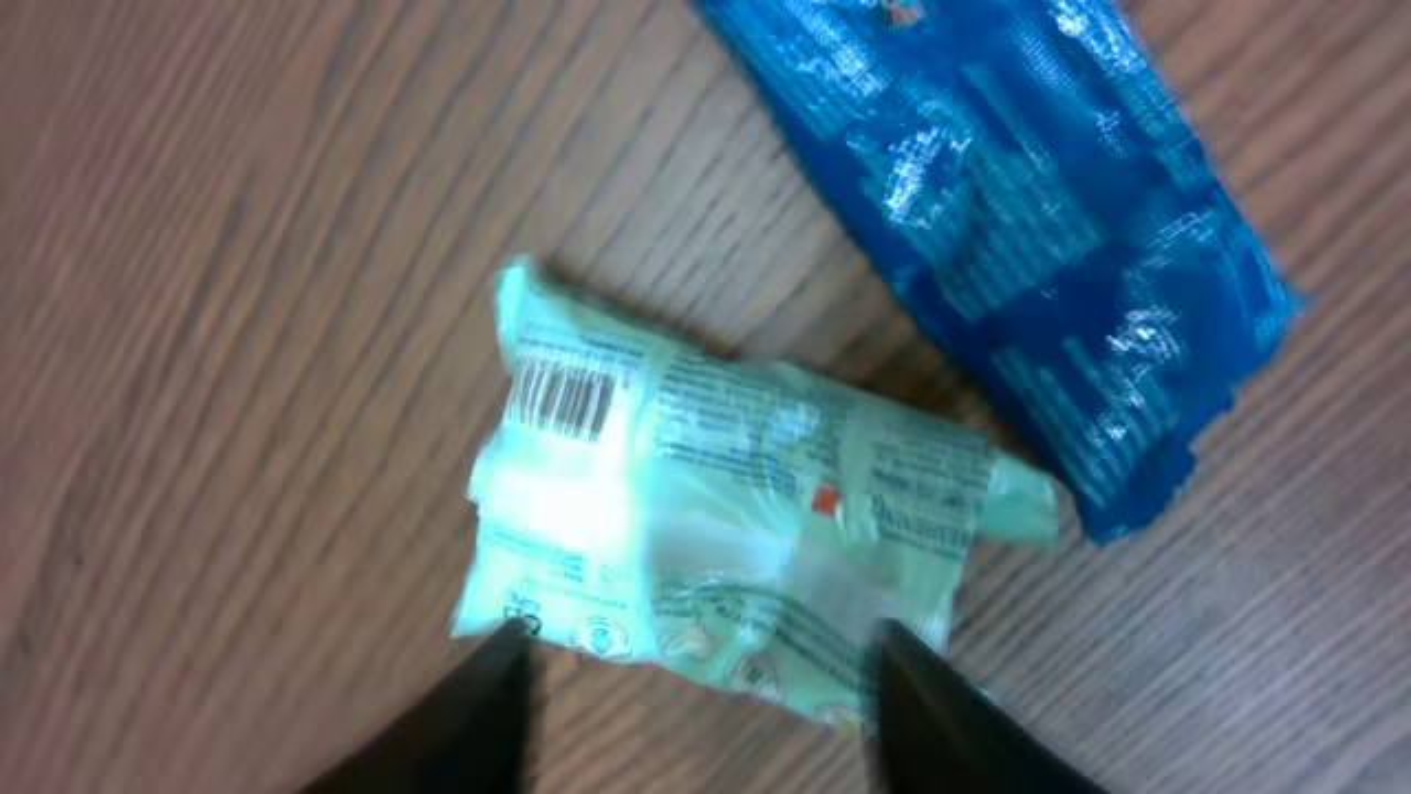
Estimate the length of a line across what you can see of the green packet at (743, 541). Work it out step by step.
True size ≈ 7.0 cm
Endpoints: (709, 684), (787, 365)
Apparent size = √((787 − 709)² + (684 − 365)²) = 328 px
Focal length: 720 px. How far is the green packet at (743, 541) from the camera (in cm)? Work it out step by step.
Distance from the camera = focal length × true size ÷ apparent size = 720 × 7.0 ÷ 328 = 15.4 cm
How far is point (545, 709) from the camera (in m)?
0.192
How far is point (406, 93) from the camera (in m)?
0.172
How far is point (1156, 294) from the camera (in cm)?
13.0
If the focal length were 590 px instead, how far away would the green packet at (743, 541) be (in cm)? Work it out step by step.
Distance from the camera = focal length × true size ÷ apparent size = 590 × 7.0 ÷ 328 = 12.6 cm
